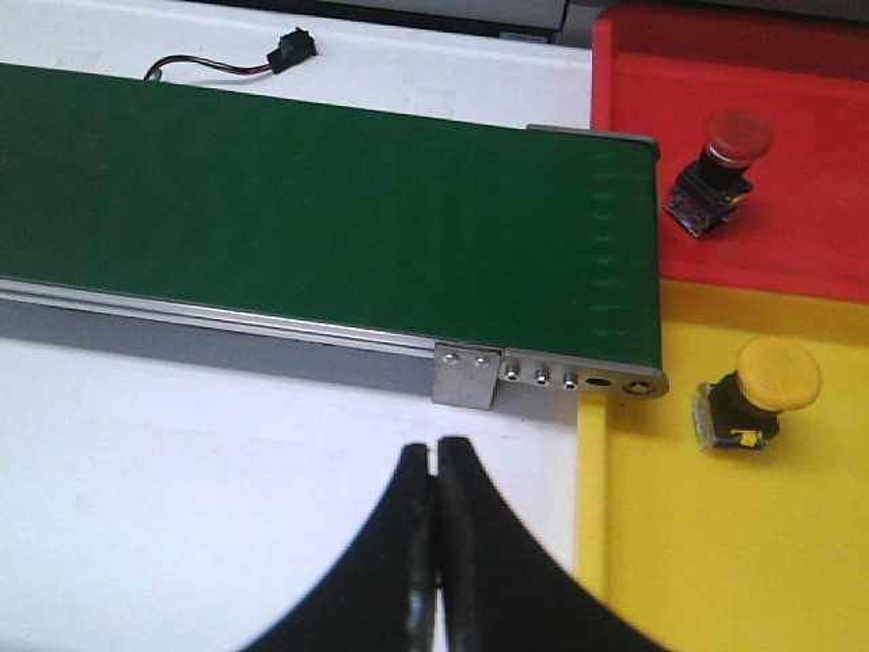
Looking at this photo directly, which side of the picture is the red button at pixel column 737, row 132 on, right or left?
Right
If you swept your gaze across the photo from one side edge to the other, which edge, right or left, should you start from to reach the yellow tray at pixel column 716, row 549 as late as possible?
Left
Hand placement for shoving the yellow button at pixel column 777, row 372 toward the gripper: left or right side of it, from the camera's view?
Right
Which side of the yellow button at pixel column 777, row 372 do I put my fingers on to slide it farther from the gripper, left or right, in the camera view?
Left
